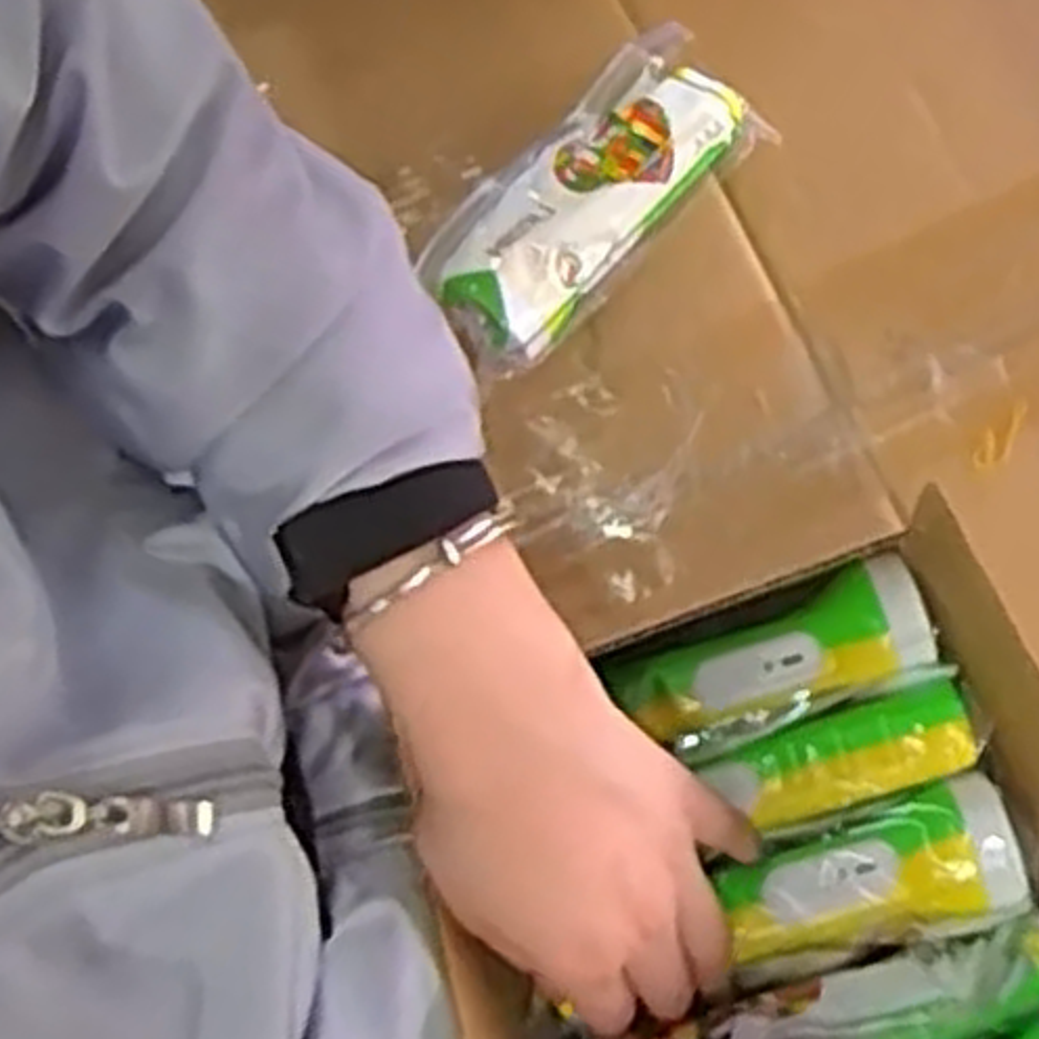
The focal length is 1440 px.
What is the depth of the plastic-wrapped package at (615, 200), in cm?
70.5
